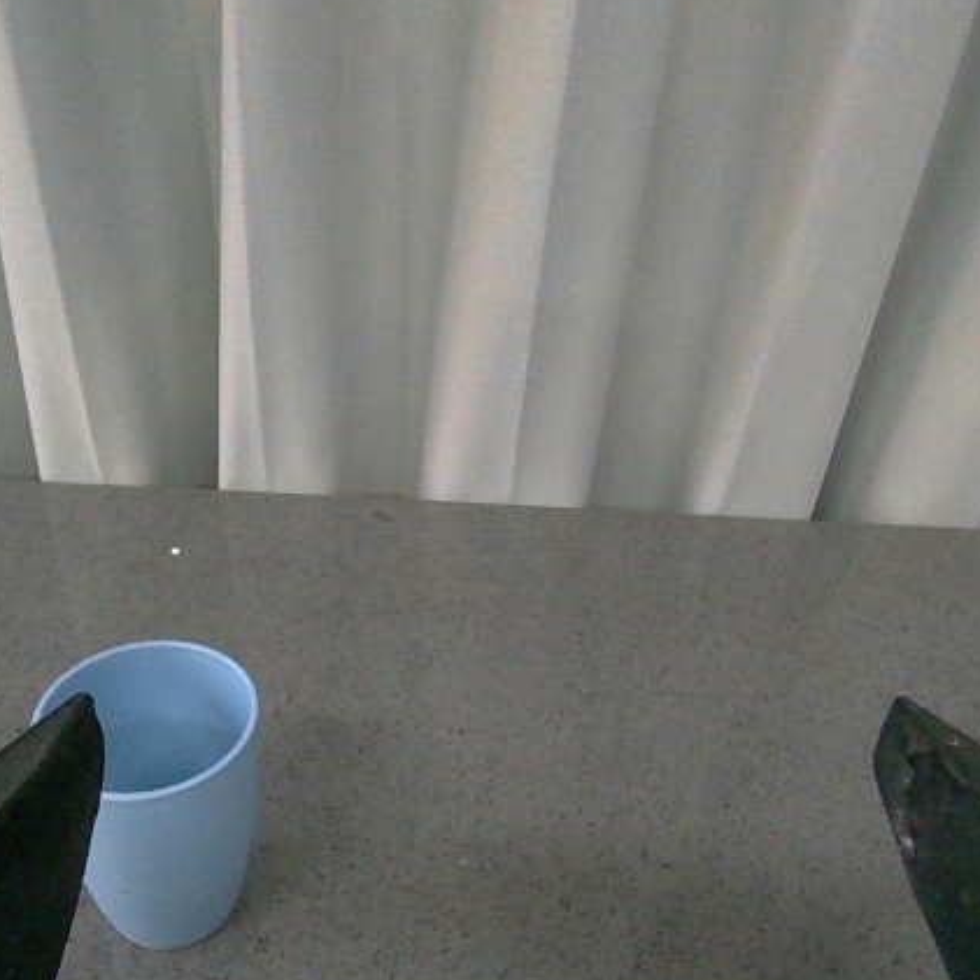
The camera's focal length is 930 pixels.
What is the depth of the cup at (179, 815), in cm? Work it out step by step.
Actual span ≈ 11.7 cm
Endpoints: (126, 646), (215, 930)
Span in the image = √((215 - 126)² + (930 - 646)²) = 298 px
Distance = focal length · actual span / span in the image = 930 · 11.7 / 298 = 36.5 cm
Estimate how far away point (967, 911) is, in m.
0.085
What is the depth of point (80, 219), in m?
0.571
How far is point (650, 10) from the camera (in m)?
0.491
